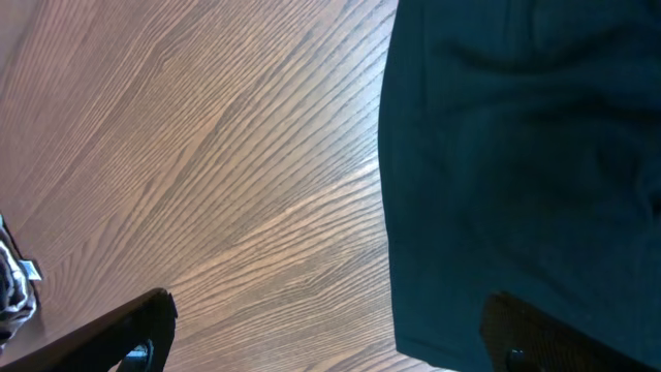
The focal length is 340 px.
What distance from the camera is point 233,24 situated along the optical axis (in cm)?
31.2

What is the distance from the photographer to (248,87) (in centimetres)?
32.2

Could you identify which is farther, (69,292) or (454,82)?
(69,292)

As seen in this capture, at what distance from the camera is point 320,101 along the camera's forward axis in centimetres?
29.9

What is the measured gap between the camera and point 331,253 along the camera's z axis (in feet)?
1.094

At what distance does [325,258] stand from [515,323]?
0.266 meters

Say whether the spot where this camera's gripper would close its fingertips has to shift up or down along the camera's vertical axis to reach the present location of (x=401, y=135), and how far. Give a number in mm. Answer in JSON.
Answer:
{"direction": "up", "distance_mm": 75}

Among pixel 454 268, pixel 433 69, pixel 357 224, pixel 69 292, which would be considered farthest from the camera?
pixel 69 292

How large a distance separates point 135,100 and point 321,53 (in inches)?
9.27

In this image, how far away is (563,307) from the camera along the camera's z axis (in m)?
0.256

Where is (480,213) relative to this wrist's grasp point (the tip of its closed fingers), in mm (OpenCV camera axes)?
(121, -12, 169)

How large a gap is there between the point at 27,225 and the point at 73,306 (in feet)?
0.492

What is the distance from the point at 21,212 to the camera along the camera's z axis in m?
0.534

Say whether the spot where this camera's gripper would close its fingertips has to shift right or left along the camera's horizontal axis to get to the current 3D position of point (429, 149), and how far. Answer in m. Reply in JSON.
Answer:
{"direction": "right", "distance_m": 0.081}

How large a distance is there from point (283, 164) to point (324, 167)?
4.4 centimetres

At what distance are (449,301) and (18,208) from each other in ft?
2.145

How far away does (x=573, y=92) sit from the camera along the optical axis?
21.8cm

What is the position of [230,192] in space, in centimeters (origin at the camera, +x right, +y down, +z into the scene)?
(-10.4, 0.9, 36.2)

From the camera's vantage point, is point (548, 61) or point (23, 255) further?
point (23, 255)

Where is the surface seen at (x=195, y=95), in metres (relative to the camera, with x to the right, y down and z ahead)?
(-0.137, -0.093, 0.348)

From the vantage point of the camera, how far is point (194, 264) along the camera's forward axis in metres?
0.411

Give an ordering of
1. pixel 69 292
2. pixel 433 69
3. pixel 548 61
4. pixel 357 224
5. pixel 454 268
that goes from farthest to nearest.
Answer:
pixel 69 292 > pixel 357 224 > pixel 454 268 > pixel 433 69 > pixel 548 61

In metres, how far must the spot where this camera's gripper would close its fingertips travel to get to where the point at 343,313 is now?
0.269

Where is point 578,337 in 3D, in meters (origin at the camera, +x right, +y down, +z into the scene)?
(0.049, 0.030, 0.065)

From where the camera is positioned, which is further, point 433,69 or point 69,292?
point 69,292

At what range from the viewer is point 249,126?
0.333 meters

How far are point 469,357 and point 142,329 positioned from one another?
11.91 inches
